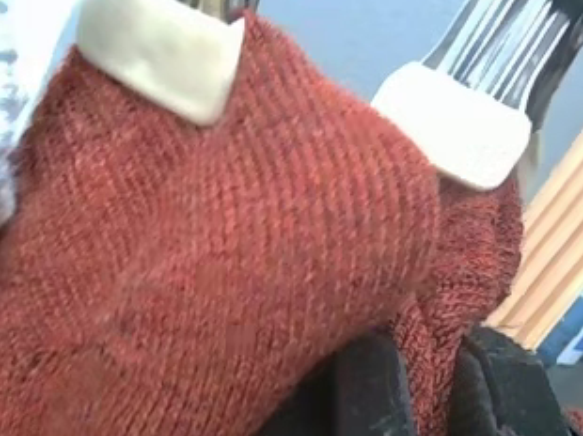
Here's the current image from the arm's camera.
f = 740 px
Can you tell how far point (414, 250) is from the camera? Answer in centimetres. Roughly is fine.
About 7 cm.
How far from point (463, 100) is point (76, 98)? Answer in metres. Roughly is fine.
Estimated: 0.04 m.
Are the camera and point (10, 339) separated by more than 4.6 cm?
yes
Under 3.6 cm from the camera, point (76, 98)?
no
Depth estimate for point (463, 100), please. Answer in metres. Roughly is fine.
Maybe 0.09 m.
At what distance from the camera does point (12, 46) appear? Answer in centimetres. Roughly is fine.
It's roughly 7 cm from the lens.
